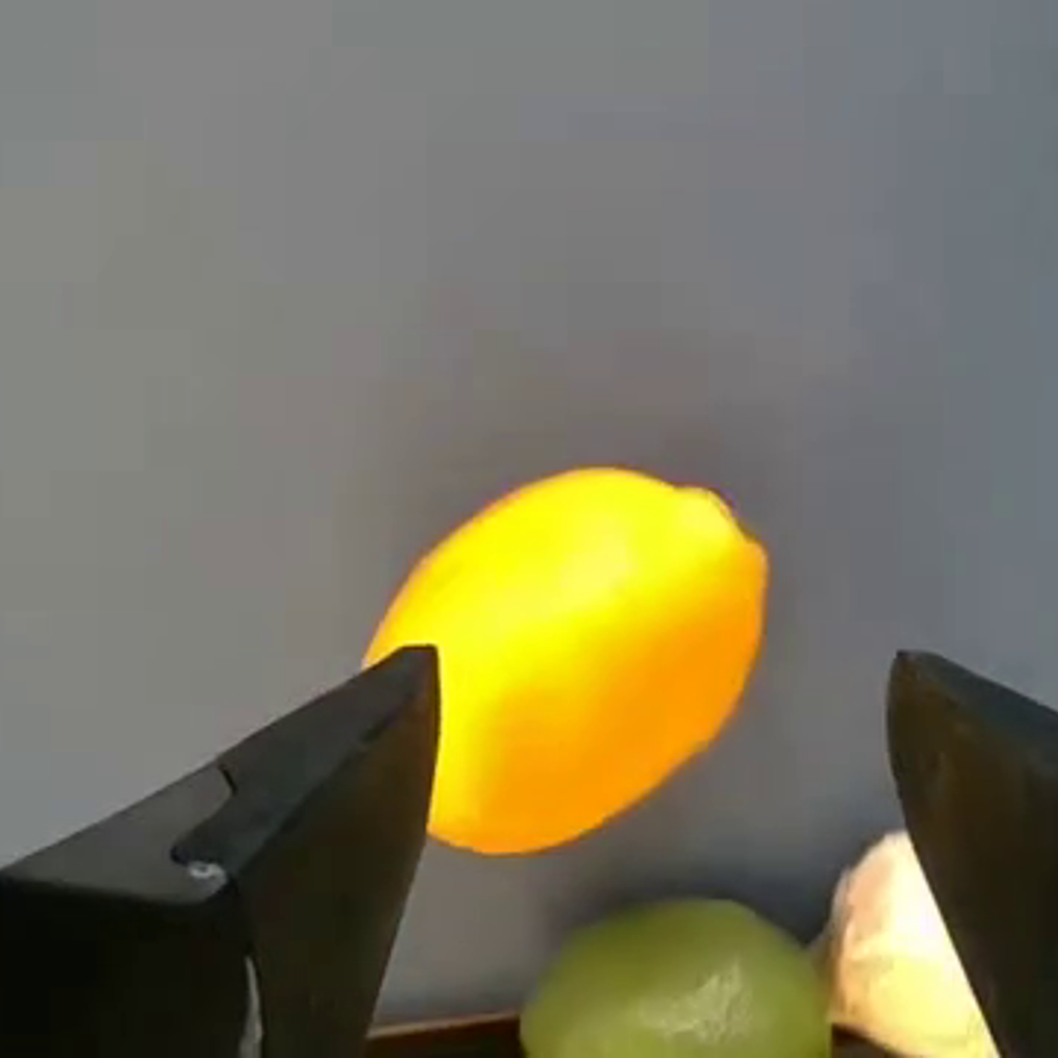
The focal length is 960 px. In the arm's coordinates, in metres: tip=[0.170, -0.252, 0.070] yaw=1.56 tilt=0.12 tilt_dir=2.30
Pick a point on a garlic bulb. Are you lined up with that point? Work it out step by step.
Garlic bulb: at (912, 947)
Where the gripper would land: (635, 636)
Gap right in the image ≈ 0.053 m
Gap up in the image ≈ -0.066 m
Image right, in the arm's axes = (cos(yaw), sin(yaw)) = (cos(1.56), sin(1.56)) = (0.011, 1.000)
Image up, in the arm's axes = (-sin(yaw), cos(yaw)) = (-1.000, 0.011)
Move = gap right × image right + gap up × image up = 0.053 × (0.011, 1.000) + (-0.066) × (-1.000, 0.011) = (0.067, 0.052) m
Target = tip + move = (0.170, -0.252) + (0.067, 0.052) = (0.237, -0.200) m
Length of the move = √(0.067² + 0.052²) = 0.085 m
Lined up (within 0.02 m)? 0.085 ≥ 0.02, so no
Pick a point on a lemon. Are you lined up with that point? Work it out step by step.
Lemon: at (577, 653)
Where the gripper would land: (635, 636)
Gap right in the image ≈ -0.008 m
Gap up in the image ≈ -0.001 m
Image right, in the arm's axes = (cos(yaw), sin(yaw)) = (cos(1.56), sin(1.56)) = (0.011, 1.000)
Image up, in the arm's axes = (-sin(yaw), cos(yaw)) = (-1.000, 0.011)
Move = gap right × image right + gap up × image up = -0.008 × (0.011, 1.000) + (-0.001) × (-1.000, 0.011) = (0.001, -0.008) m
Target = tip + move = (0.170, -0.252) + (0.001, -0.008) = (0.171, -0.260) m
Length of the move = √(0.001² + (-0.008)²) = 0.008 m
Lined up (within 0.02 m)? 0.008 < 0.02, so yes
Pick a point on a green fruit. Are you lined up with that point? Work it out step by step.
Green fruit: at (680, 980)
Where the gripper would land: (635, 636)
Gap right in the image ≈ 0.013 m
Gap up in the image ≈ -0.078 m
Image right, in the arm's axes = (cos(yaw), sin(yaw)) = (cos(1.56), sin(1.56)) = (0.011, 1.000)
Image up, in the arm's axes = (-sin(yaw), cos(yaw)) = (-1.000, 0.011)
Move = gap right × image right + gap up × image up = 0.013 × (0.011, 1.000) + (-0.078) × (-1.000, 0.011) = (0.078, 0.012) m
Target = tip + move = (0.170, -0.252) + (0.078, 0.012) = (0.248, -0.240) m
Length of the move = √(0.078² + 0.012²) = 0.079 m
Lined up (within 0.02 m)? 0.079 ≥ 0.02, so no
